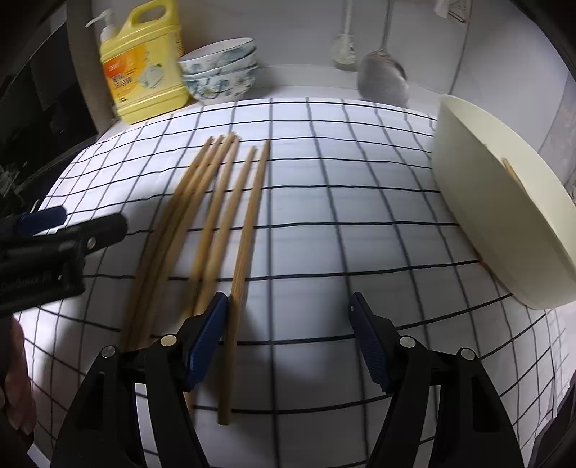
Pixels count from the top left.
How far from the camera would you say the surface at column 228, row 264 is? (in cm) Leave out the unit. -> 13.6
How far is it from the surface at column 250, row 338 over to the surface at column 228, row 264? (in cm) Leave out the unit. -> 4.9
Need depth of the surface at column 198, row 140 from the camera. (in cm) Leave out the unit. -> 21.6
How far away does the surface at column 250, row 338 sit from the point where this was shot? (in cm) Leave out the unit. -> 11.1
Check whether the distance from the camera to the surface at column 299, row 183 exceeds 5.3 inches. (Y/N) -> Y
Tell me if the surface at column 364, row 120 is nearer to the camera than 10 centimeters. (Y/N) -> N
